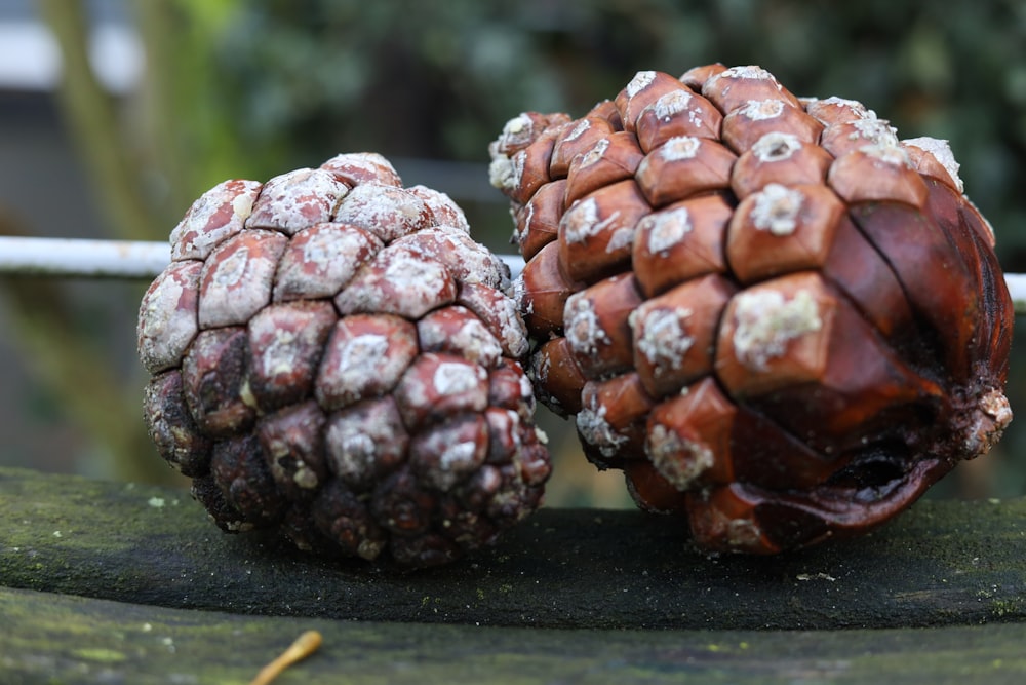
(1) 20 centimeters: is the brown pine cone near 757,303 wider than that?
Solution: No
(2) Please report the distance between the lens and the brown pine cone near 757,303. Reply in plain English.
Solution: The camera is separated from the brown pine cone near 757,303 by 24.6 centimeters.
